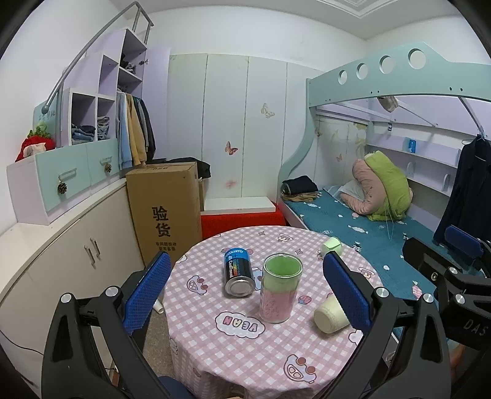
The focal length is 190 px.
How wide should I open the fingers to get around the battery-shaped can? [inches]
2.5 in

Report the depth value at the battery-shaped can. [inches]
14.9 in

